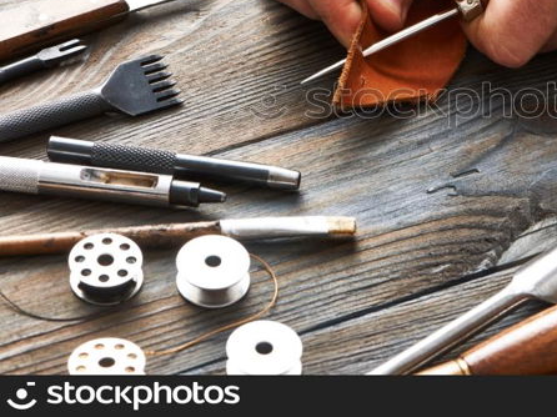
End to end, the metal needle near (x=458, y=10) spans about 73 mm.
In reality, the black handled tool near (x=170, y=162) is 7 mm wide.
Measured end to end, the black handled tool near (x=170, y=162) is approximately 87 mm.
In this photo, of the metal needle near (x=458, y=10) and the metal tool shaft near (x=521, y=287), the more distant one is the metal needle.
